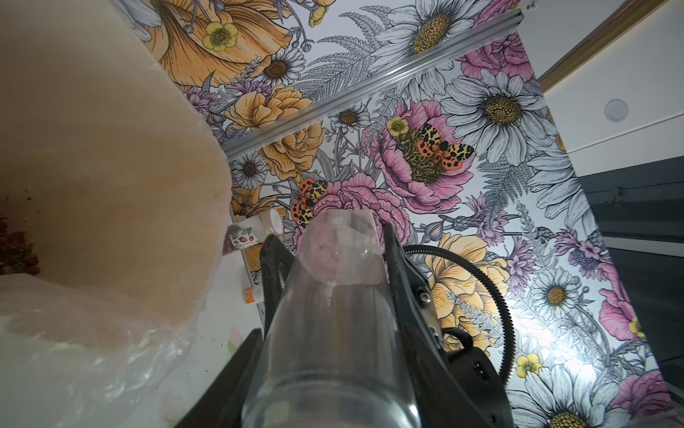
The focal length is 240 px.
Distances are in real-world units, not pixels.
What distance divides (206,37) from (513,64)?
78.2 centimetres

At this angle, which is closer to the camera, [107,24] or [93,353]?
[93,353]

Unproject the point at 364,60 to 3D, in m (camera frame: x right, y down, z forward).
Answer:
(0.081, -0.368, 0.643)

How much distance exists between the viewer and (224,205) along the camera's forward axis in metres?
0.238

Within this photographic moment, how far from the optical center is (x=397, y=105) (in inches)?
28.92

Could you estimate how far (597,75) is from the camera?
1.611 m

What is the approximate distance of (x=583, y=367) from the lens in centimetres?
62.7

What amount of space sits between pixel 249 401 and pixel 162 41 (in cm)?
53.2

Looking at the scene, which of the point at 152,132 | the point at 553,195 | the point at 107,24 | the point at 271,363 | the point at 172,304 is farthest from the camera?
the point at 553,195

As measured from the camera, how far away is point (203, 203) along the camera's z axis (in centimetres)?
23.4

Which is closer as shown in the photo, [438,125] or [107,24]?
[107,24]

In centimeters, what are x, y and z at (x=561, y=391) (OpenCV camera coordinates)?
(59.9, 45.5, 63.4)

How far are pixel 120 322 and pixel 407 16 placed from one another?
69.4 cm

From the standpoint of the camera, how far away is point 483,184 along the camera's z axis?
0.682 m

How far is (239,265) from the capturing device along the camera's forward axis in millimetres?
674

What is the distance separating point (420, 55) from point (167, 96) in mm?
703

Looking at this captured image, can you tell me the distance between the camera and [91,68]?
19.5 centimetres
